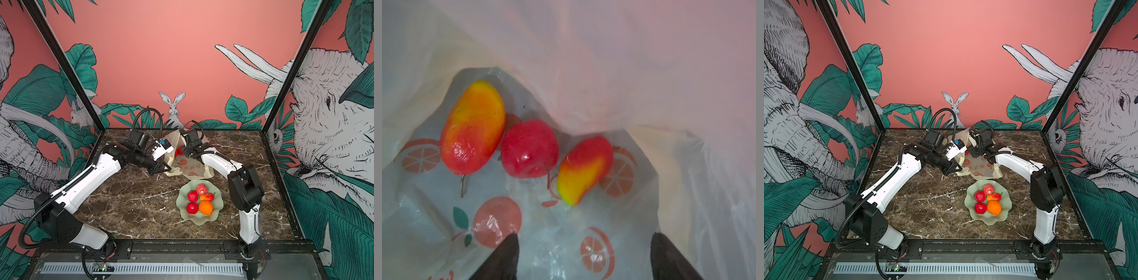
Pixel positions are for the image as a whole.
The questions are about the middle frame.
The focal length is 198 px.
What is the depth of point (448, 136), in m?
0.20
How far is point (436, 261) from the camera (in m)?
0.18
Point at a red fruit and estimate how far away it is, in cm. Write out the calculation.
Location: (530, 149)
Edge pixels: (500, 148), (558, 148)
Span in pixels = 558 - 500 = 58 px
Physical span ≈ 6.0 cm
Distance = focal length * physical span / span in pixels = 198 * 6.0 / 58 = 20.5 cm
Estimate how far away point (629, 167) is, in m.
0.28
